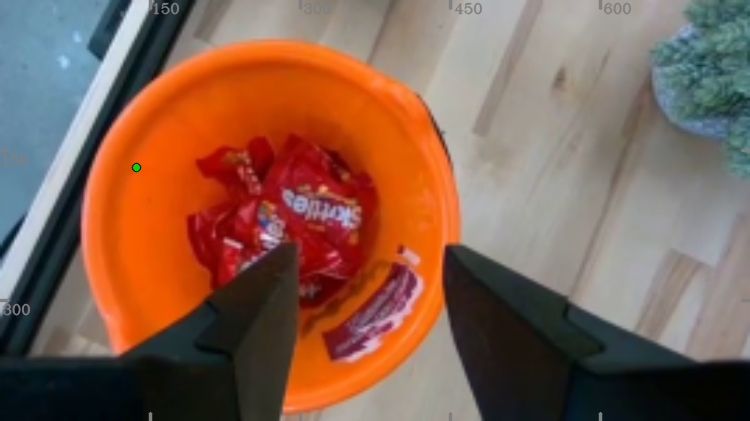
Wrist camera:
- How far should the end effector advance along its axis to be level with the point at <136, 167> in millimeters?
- approximately 110 mm
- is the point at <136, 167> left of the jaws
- yes
